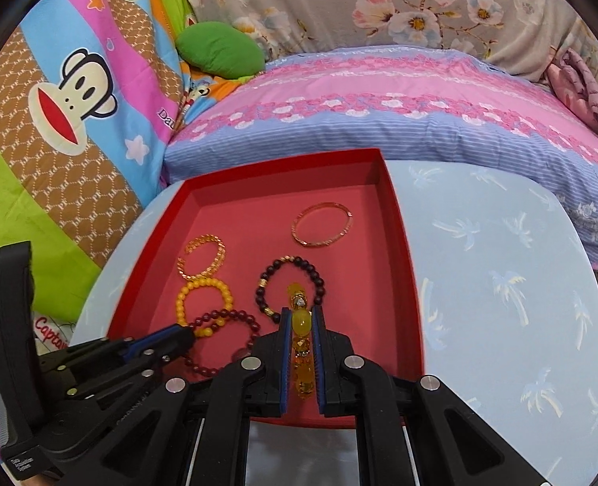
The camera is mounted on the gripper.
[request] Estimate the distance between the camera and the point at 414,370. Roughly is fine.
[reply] It's 11 centimetres away.
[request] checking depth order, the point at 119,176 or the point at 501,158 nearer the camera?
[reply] It looks like the point at 501,158 is nearer.
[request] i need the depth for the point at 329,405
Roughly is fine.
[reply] The depth is 6 centimetres.
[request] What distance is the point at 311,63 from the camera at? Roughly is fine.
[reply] About 69 centimetres.
